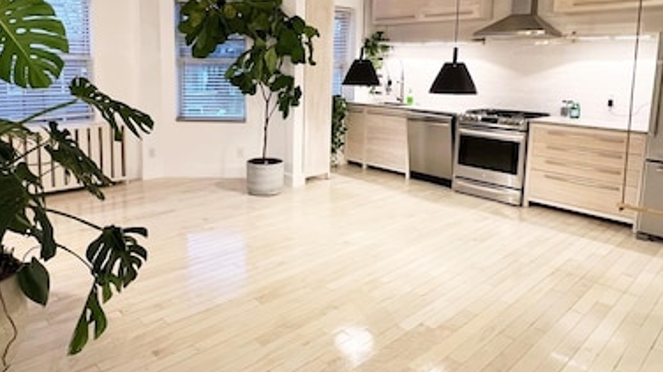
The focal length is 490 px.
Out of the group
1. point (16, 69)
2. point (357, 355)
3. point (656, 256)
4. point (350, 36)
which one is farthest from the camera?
point (350, 36)

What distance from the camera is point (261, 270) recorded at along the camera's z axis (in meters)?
3.34

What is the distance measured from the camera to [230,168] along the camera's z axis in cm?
583

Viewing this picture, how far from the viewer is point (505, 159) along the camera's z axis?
508 cm

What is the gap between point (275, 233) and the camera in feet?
13.3

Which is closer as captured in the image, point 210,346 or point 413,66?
point 210,346

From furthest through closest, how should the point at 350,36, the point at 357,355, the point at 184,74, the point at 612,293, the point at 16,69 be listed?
the point at 350,36 > the point at 184,74 > the point at 612,293 > the point at 357,355 > the point at 16,69

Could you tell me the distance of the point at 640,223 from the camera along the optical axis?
4.28 m

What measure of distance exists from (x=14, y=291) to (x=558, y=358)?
2.49m

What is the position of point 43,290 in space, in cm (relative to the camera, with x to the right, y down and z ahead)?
(-112, 40, 187)

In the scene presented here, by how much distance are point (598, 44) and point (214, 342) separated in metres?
4.49

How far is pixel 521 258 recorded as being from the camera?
3.75 meters

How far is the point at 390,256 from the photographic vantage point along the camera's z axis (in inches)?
144

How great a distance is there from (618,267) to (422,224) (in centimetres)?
145

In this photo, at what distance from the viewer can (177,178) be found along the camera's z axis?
5.68 meters

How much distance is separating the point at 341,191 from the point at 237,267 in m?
2.27

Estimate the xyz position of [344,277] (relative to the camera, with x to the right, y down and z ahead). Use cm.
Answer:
(7, 59, 329)

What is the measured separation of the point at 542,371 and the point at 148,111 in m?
4.65

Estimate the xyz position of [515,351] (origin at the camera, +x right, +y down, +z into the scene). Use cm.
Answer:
(90, 81, 256)

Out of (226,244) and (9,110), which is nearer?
(226,244)

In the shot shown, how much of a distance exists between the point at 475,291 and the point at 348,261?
86 centimetres

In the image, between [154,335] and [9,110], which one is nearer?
[154,335]

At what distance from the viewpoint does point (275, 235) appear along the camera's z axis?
13.2 ft
